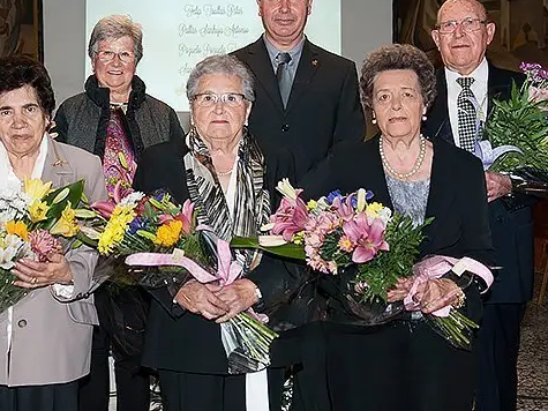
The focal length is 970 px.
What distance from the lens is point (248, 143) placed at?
9.86 feet

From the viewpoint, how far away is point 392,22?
28.6 feet

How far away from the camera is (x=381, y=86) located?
10.1ft

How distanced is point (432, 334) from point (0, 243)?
1321 millimetres

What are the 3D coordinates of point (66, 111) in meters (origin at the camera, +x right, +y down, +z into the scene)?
(-0.85, -0.39, 3.95)

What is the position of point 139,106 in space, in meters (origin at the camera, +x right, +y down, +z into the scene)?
(-0.55, -0.41, 3.96)

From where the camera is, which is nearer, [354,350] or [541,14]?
[354,350]

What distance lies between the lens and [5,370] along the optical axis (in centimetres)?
287

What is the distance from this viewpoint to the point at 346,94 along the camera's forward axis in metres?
4.08

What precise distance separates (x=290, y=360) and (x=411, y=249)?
0.55 metres

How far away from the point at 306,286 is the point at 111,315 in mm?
656

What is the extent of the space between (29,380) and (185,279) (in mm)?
584

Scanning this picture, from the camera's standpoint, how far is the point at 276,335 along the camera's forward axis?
2.84 metres

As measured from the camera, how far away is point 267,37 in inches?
162

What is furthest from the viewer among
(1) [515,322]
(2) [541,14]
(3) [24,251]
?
(2) [541,14]

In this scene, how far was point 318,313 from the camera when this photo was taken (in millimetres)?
2991

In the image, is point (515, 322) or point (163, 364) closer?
point (163, 364)

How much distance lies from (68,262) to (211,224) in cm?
45

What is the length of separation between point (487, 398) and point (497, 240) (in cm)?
65

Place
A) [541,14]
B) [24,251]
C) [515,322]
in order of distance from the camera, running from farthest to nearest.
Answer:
[541,14] > [515,322] > [24,251]

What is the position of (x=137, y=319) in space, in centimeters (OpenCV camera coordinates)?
(-43, 36, 309)

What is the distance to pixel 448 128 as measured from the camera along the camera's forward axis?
3841 millimetres
